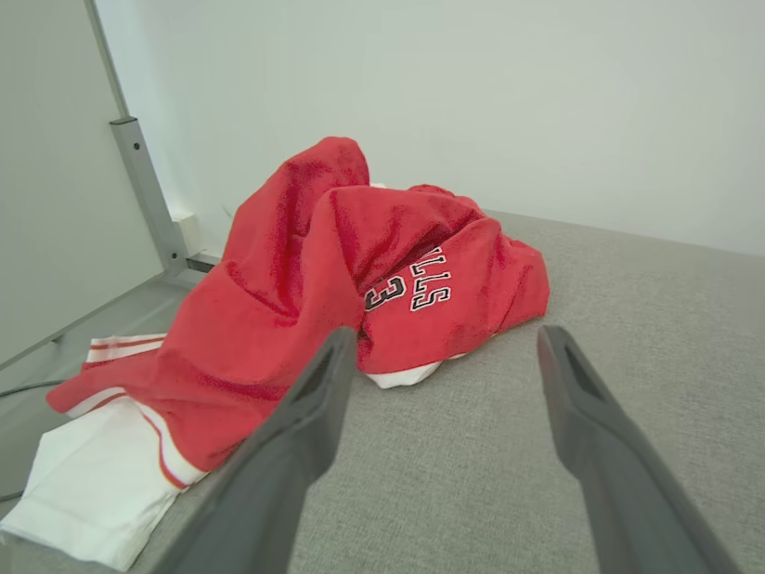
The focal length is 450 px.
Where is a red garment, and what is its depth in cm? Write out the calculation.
Location: (381, 260)
Edges: (63, 412), (476, 205)
Apparent size = √((476 - 63)² + (412 - 205)²) = 462 px
True size ≈ 32.8 cm
Distance from the camera = focal length · true size / apparent size = 450 · 32.8 / 462 = 31.9 cm
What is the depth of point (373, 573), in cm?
21.6
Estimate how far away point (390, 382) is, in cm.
28.8
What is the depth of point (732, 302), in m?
0.368
